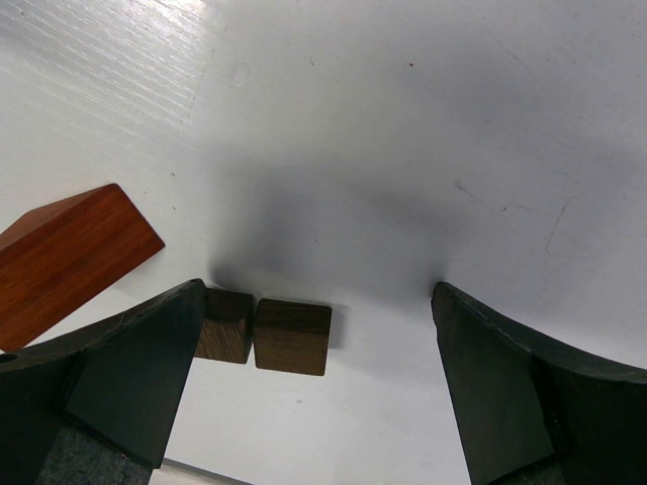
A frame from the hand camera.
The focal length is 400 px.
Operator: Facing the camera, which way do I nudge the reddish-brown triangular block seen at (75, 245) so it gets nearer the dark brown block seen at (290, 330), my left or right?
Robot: left
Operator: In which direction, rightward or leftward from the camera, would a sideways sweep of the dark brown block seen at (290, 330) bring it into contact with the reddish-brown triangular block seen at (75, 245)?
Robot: leftward
